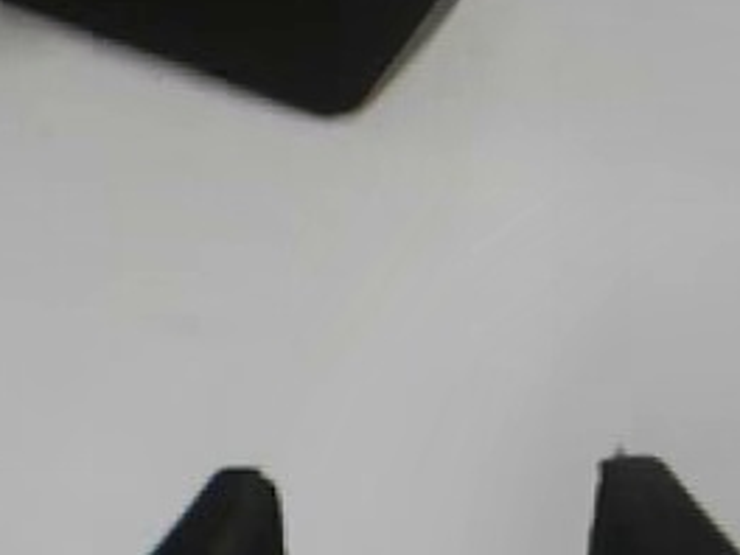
the spot at pixel x=662, y=138/the spot at pixel x=343, y=519 farther from lens ... The spot at pixel x=662, y=138
the spot at pixel x=315, y=441 distance from viewpoint ... 37.6 centimeters
z offset the spot at pixel x=430, y=77 from the spot at pixel x=23, y=441 ... 6.5 centimeters
camera depth of the spot at pixel x=424, y=351 ... 39.1 centimeters
line length the spot at pixel x=424, y=351 to the spot at pixel x=343, y=519 ... 5.5 centimeters
line length the spot at pixel x=430, y=77 to the spot at pixel x=23, y=441 ... 16.9 centimeters
depth of the spot at pixel x=295, y=292 ... 40.1 centimeters
